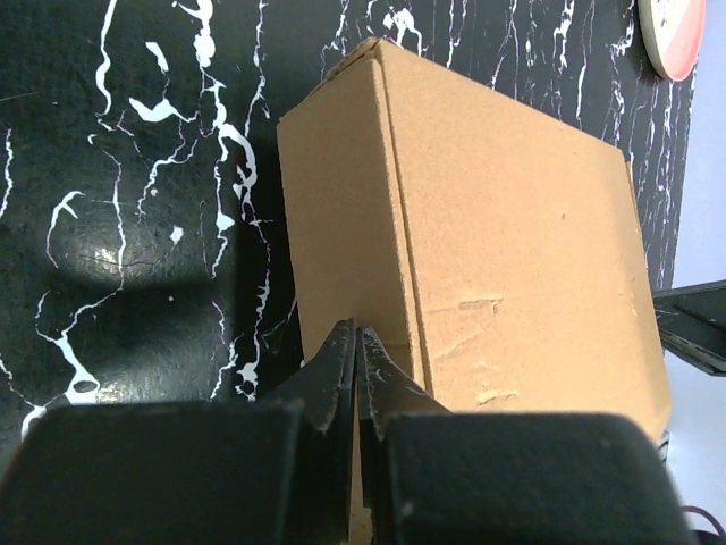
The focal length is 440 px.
the spot at x=658, y=150 z distance from camera	54.1 cm
the spot at x=687, y=103 z distance from camera	60.1 cm
the spot at x=23, y=323 z distance from camera	14.8 cm
